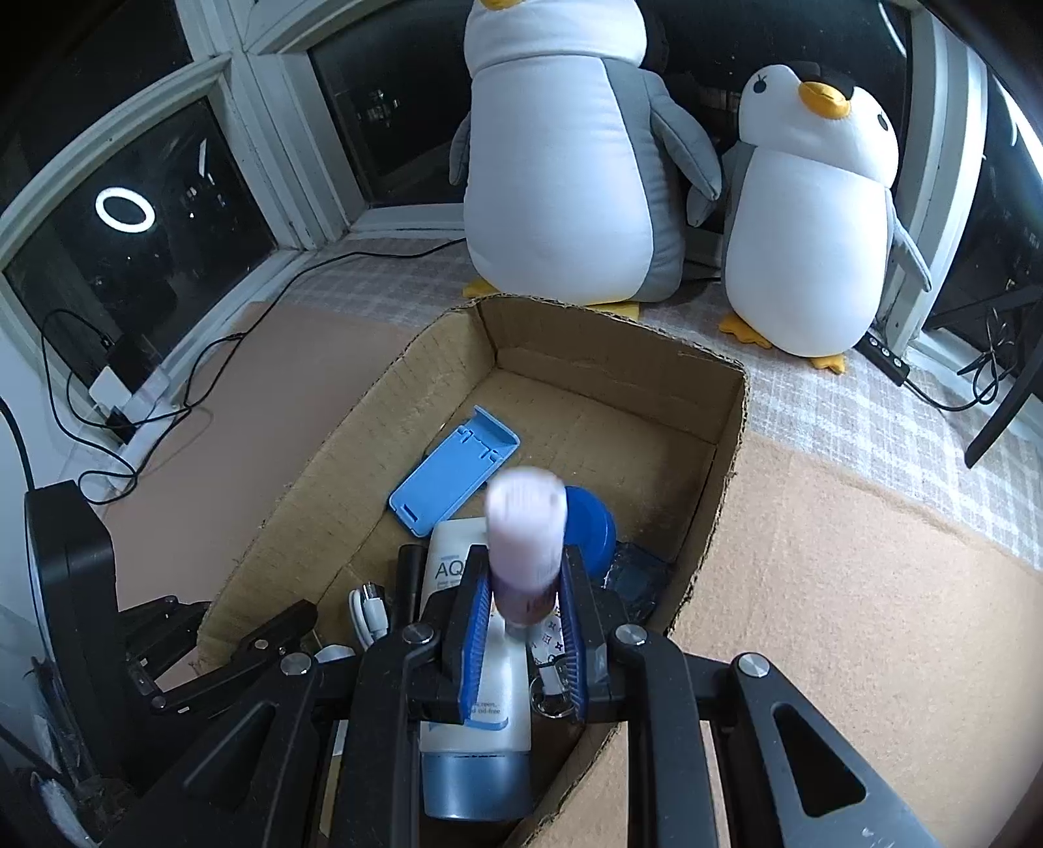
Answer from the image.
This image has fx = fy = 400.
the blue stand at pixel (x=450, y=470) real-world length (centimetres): 8
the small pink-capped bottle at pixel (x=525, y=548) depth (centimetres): 10
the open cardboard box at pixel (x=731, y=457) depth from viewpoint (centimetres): 14
